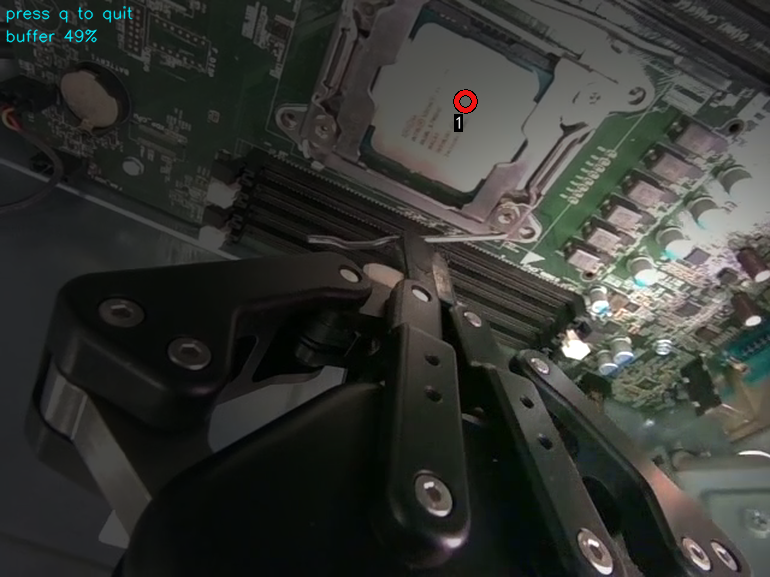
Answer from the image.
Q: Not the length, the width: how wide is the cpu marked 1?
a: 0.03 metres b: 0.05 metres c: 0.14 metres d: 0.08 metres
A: b: 0.05 metres
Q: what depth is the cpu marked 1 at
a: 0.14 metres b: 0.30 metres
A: a: 0.14 metres
